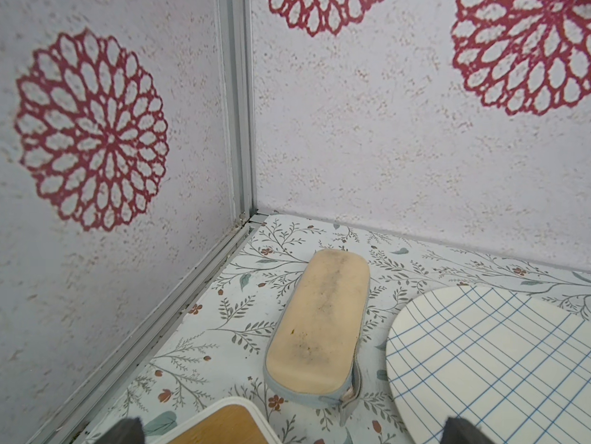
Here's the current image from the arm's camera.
1. Can you estimate how far the oblong tan pouch at 321,336 is from the grid plate at 556,389, in centimetres? A rough figure will do.
22 cm
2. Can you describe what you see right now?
I see a tan-topped oblong item on a leafy-patterned surface, with a white item with blue grid lines to its right, part of a light-rimmed brown item at the bottom, and pale walls with reddish flower designs behind.
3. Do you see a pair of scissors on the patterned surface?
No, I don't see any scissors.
4. Determine the physical width of the oblong tan pouch at 321,336. Report lengths in centimetres. A rough figure will do.
7 cm
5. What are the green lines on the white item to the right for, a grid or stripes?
The lines are blue, and they form a grid.
